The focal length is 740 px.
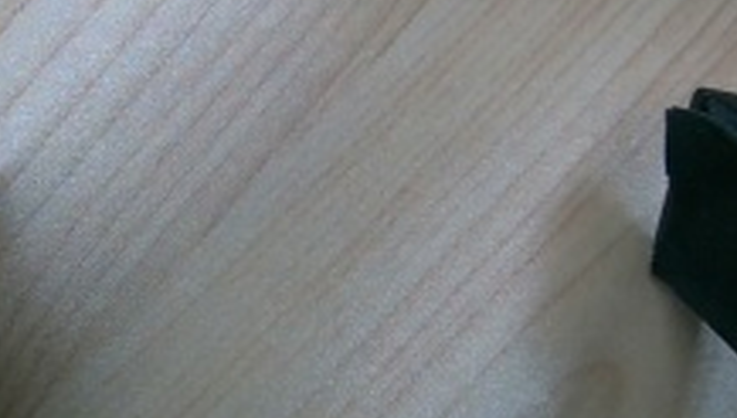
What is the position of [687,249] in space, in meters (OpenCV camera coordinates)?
(0.035, 0.004, 0.090)

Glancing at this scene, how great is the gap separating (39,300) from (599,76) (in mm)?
82

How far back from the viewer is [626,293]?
0.101m

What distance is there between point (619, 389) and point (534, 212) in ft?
0.076

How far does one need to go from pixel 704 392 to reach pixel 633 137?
3.3 centimetres

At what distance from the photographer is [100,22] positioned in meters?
0.100

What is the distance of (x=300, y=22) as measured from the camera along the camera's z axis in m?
0.105

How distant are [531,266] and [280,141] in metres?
0.036

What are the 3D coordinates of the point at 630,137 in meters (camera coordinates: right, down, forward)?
(0.035, -0.010, 0.108)

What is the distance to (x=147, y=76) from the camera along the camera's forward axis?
0.325ft

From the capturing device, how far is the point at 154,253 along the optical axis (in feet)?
0.303

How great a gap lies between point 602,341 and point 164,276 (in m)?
0.055

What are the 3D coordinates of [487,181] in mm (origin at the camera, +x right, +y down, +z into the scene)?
(15, -4, 103)

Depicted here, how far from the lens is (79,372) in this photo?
0.284 feet

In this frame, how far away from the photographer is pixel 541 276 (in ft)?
0.328

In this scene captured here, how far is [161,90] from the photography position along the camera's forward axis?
99 mm

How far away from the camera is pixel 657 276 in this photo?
0.102 meters

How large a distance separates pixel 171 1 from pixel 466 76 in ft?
0.144
